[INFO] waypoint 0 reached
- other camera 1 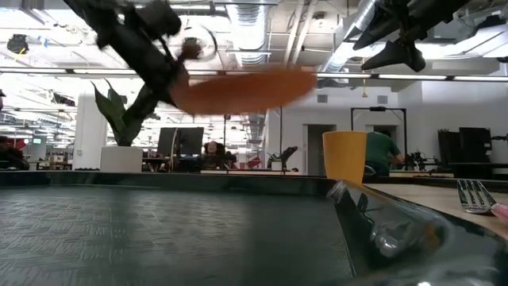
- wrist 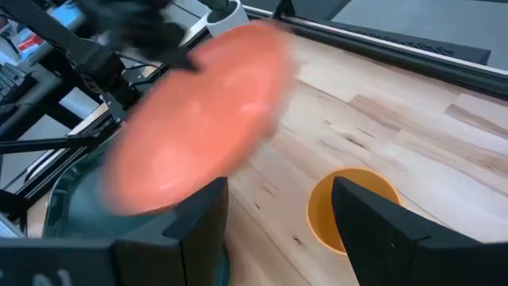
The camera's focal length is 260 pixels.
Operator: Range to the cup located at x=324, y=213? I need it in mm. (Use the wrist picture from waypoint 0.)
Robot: Along the camera's viewing axis, the cup located at x=324, y=213 is 259 mm out.
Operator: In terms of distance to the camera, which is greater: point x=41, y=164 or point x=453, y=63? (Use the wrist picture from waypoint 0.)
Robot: Depth comparison of point x=41, y=164 and point x=453, y=63: the farther is point x=41, y=164.
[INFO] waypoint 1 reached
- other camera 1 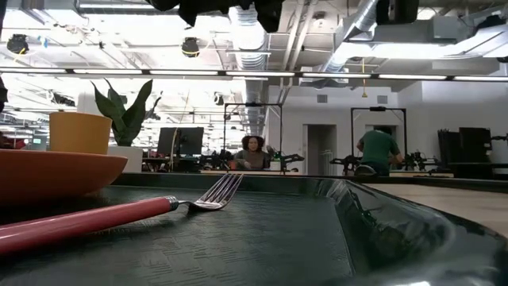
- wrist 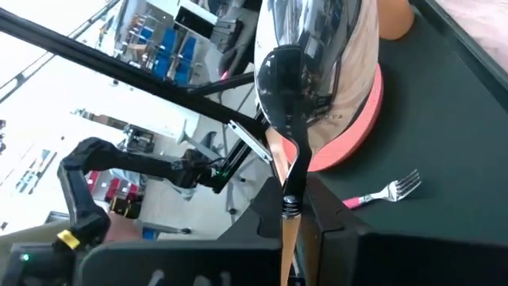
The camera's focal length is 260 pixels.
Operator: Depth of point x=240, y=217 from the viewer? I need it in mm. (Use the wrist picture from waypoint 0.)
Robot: The camera sees point x=240, y=217 at a depth of 377 mm.
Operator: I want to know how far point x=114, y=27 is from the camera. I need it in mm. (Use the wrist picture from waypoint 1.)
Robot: The estimated depth of point x=114, y=27 from the camera is 3866 mm.
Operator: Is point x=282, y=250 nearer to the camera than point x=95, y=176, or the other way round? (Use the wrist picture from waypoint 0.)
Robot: Measured from the camera, the closer of point x=95, y=176 and point x=282, y=250 is point x=282, y=250.
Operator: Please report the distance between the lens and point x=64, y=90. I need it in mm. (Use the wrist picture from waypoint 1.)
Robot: The camera depth at point x=64, y=90 is 3745 mm.
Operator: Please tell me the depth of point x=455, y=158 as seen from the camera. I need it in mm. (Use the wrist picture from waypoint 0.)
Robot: The z-distance from the camera to point x=455, y=158 is 304 mm.
